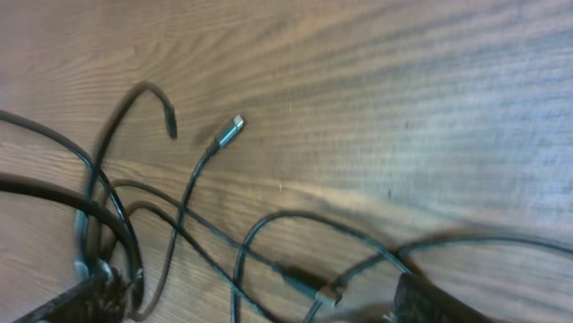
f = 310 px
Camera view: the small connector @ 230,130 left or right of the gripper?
Left.

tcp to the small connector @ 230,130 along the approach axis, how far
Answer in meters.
0.171 m.

